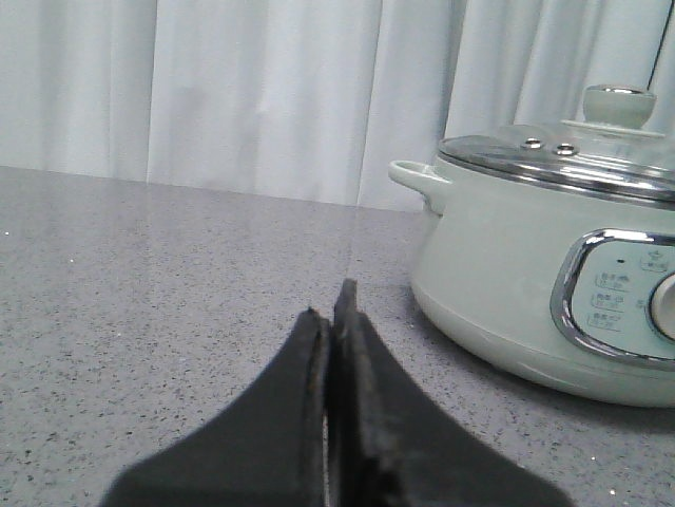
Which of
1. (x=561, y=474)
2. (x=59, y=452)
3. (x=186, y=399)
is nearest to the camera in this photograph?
(x=59, y=452)

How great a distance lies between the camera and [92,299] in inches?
15.29

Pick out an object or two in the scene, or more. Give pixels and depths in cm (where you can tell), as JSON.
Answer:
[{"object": "glass lid", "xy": [570, 158]}, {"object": "pot", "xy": [548, 286], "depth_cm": 29.9}]

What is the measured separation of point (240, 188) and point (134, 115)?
18.1 centimetres

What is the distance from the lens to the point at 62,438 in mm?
245

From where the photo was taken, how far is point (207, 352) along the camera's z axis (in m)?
0.333

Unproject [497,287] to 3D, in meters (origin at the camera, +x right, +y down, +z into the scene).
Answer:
(0.098, 0.036, 0.319)

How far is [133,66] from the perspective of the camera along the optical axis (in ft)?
2.368

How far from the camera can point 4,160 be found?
77.0 centimetres

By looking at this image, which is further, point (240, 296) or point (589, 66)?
point (589, 66)

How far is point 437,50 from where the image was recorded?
0.733 meters

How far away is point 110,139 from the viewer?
2.488 ft

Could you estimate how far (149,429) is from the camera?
0.844ft

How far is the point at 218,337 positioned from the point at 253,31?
0.509 metres

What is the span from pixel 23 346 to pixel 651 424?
0.381 metres

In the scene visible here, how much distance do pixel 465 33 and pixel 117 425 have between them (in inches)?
25.62

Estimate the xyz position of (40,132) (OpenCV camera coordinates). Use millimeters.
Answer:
(-432, -141, 756)
